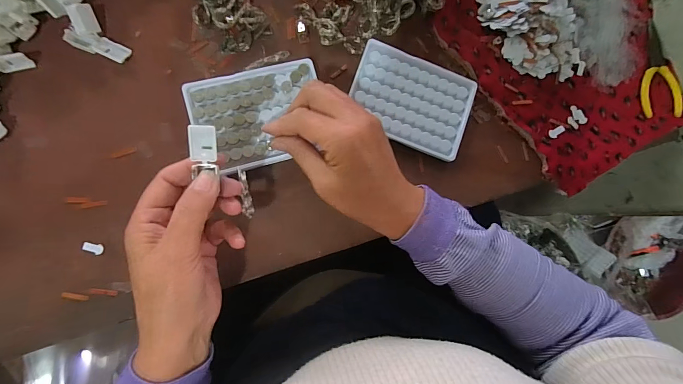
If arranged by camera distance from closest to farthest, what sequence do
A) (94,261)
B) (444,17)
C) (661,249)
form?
(94,261) < (444,17) < (661,249)

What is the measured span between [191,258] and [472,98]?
32.1 cm

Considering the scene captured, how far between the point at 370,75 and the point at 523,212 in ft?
2.000

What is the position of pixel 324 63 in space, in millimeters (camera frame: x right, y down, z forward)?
(-19, -138, 358)

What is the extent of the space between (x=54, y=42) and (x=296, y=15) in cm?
23.6

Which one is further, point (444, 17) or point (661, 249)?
point (661, 249)

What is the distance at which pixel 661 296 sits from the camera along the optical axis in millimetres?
1256

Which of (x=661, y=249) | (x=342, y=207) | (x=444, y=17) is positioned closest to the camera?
(x=342, y=207)

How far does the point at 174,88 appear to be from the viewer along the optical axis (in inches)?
13.14

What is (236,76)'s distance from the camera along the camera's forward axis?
13.16 inches

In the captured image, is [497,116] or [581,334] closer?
[581,334]

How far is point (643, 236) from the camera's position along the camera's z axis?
1191 mm

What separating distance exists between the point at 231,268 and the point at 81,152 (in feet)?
0.607

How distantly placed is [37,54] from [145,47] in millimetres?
99

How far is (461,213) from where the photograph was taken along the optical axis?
0.978 feet

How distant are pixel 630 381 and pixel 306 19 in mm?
417

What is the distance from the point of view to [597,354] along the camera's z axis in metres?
0.269

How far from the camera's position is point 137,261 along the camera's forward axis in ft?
0.778

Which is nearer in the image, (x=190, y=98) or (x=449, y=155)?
(x=190, y=98)

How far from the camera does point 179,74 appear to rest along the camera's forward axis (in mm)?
336

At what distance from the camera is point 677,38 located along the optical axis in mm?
394

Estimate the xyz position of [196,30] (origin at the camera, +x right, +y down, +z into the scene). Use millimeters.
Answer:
(-150, -167, 343)

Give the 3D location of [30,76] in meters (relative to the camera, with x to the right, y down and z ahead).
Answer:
(-0.300, -0.111, 0.320)
